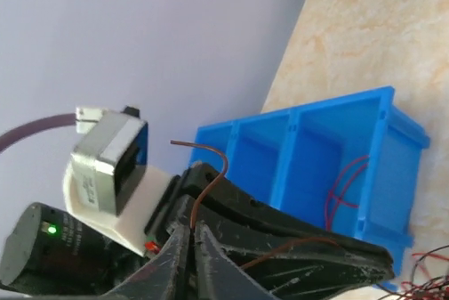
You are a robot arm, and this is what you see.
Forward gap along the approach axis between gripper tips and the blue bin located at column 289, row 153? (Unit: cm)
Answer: 29.1 cm
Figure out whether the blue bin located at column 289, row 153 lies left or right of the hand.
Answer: right
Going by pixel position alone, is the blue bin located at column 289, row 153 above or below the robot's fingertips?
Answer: above
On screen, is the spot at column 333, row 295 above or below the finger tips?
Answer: below
